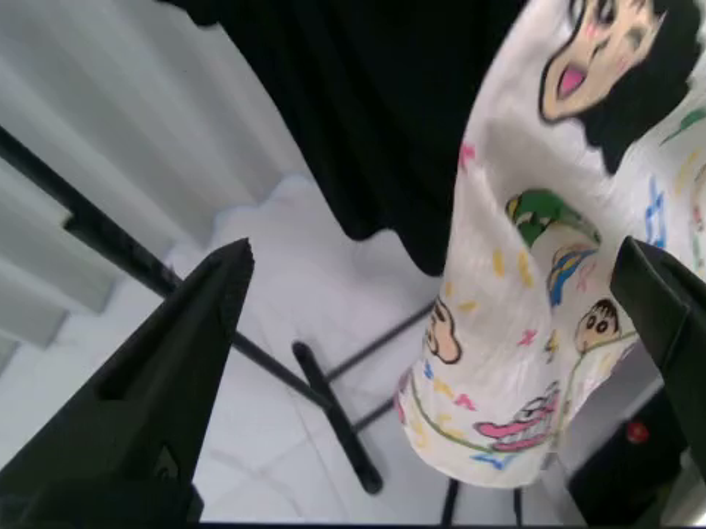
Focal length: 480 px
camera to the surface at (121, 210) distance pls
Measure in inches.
approx. 54 in
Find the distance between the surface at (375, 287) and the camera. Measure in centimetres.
approx. 125 cm
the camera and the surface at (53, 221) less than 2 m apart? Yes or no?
yes
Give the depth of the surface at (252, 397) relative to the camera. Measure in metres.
approx. 1.19 m
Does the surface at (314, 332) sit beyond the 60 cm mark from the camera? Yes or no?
yes
